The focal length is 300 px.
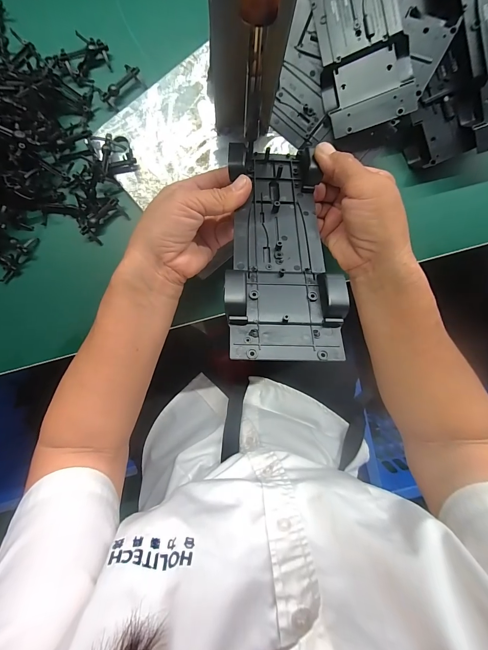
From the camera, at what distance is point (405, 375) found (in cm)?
27.9

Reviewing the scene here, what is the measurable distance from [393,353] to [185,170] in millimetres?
275

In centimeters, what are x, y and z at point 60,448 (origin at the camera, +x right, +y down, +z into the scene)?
(-16.4, 10.6, 26.8)

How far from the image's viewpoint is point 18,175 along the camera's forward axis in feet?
0.886

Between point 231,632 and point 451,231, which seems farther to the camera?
point 451,231

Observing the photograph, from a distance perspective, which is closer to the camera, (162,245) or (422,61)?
(162,245)

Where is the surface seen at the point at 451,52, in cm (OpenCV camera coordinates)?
(20.0, -26.7, 26.7)

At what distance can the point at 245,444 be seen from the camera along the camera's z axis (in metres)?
0.433

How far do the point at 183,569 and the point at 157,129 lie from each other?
0.380 m

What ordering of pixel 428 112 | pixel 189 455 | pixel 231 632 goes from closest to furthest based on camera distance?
1. pixel 231 632
2. pixel 428 112
3. pixel 189 455

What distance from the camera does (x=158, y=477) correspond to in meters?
0.454

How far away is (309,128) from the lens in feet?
0.965

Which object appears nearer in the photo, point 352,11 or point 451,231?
point 352,11

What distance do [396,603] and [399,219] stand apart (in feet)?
0.809

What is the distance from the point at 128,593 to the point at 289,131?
15.68 inches

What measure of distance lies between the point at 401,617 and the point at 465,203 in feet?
1.202

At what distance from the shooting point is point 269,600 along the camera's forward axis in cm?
19.8

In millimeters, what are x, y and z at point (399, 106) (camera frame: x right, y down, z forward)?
(141, -202, 255)

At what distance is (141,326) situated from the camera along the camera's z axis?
0.811 ft

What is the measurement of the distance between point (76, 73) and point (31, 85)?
2.56 inches

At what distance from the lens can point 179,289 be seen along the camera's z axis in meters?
0.256

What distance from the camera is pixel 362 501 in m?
0.280

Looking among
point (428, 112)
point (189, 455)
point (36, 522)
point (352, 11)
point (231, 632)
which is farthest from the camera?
point (189, 455)
